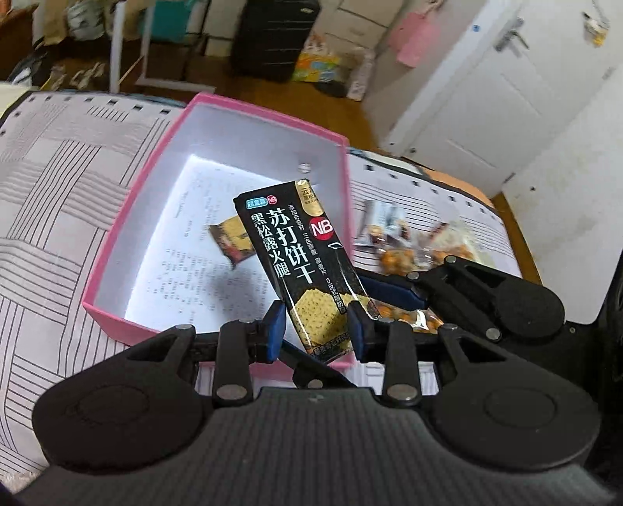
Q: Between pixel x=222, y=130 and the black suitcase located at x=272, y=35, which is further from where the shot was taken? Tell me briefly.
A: The black suitcase located at x=272, y=35, it's more distant.
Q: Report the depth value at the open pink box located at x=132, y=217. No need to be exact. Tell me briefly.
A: I'd estimate 9 inches.
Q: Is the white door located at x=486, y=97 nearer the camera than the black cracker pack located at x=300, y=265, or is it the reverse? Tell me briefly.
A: The closer one is the black cracker pack.
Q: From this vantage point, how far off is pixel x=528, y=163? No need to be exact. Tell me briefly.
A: About 59 inches from the camera.
